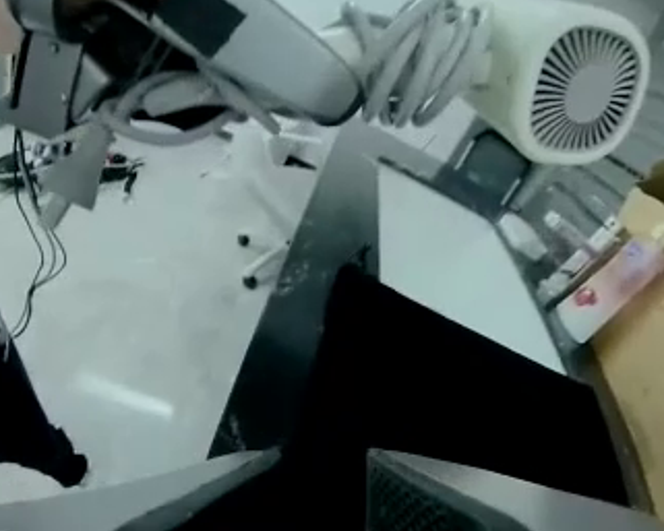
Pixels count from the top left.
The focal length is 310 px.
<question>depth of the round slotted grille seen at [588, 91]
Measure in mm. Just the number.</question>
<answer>120</answer>
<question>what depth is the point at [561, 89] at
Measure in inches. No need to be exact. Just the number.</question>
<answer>5</answer>
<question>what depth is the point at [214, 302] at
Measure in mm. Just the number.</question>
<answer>1233</answer>
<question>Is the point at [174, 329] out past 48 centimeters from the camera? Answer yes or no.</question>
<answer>Yes.</answer>
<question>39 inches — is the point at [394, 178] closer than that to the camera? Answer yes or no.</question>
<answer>Yes.</answer>
